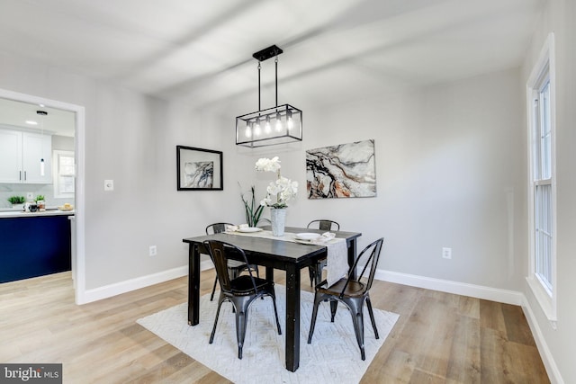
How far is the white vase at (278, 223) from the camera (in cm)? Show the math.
Edges: (278, 208), (278, 236)
True size ≈ 26.5 cm
Size in pixels = 236 − 208 = 28 px
Focal length ≈ 280 px
Depth = focal length × true size ÷ size in pixels = 280 × 26.5 ÷ 28 = 265.0 cm
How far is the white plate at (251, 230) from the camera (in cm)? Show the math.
Edges: (236, 230), (262, 230)
True size ≈ 26.2 cm
Size in pixels = 262 − 236 = 26 px
Depth = focal length × true size ÷ size in pixels = 280 × 26.2 ÷ 26 = 282.2 cm
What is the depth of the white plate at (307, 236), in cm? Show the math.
Edges: (295, 236), (320, 236)
True size ≈ 21.6 cm
Size in pixels = 320 − 295 = 25 px
Depth = focal length × true size ÷ size in pixels = 280 × 21.6 ÷ 25 = 241.9 cm
